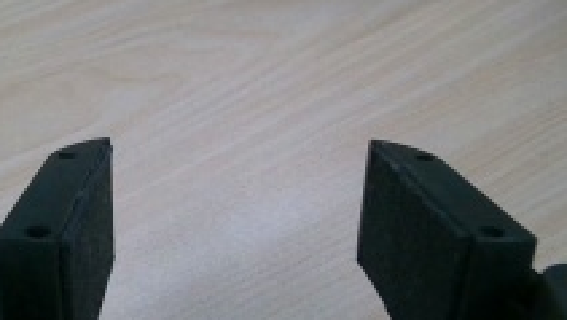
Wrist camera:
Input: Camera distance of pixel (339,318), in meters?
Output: I'd say 0.156 m.
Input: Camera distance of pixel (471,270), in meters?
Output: I'd say 0.082 m.
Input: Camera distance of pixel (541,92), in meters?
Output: I'd say 0.206 m.
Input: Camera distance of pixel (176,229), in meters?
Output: I'd say 0.167 m.
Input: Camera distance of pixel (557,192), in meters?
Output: I'd say 0.184 m.
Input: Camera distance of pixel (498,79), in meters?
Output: I'd say 0.208 m.
